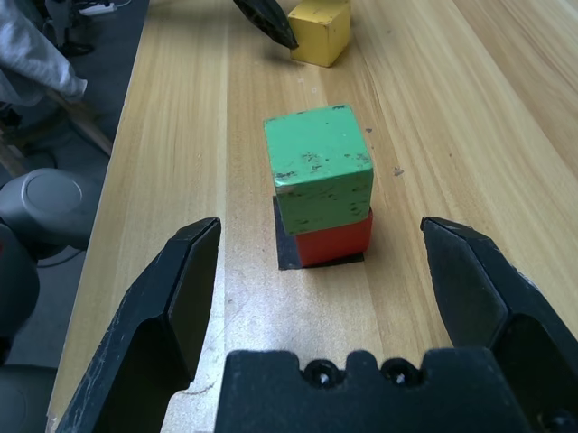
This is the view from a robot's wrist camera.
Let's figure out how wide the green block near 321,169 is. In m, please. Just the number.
0.041
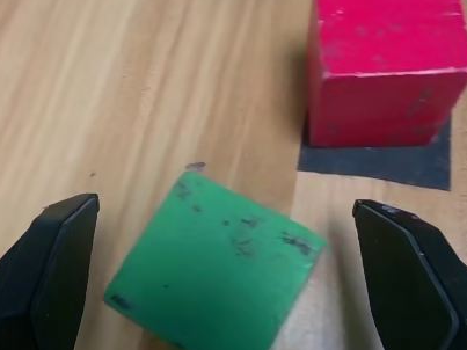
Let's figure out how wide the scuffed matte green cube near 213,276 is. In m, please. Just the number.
0.039
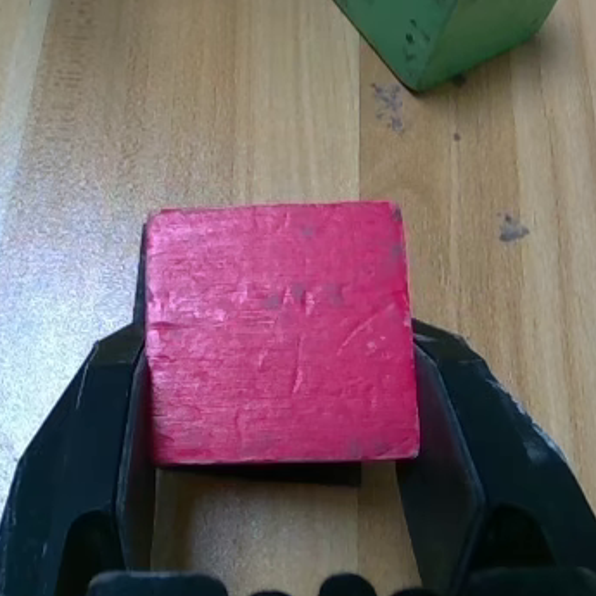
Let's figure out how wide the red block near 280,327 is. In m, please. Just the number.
0.042
